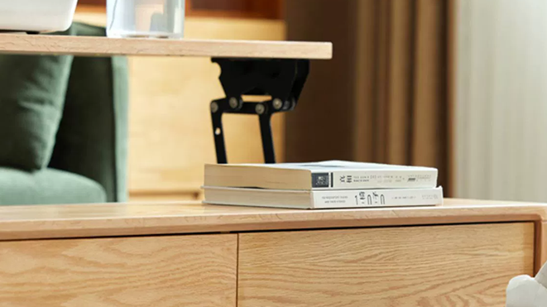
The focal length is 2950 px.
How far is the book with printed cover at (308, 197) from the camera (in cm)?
375.8
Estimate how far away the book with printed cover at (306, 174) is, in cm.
377.3
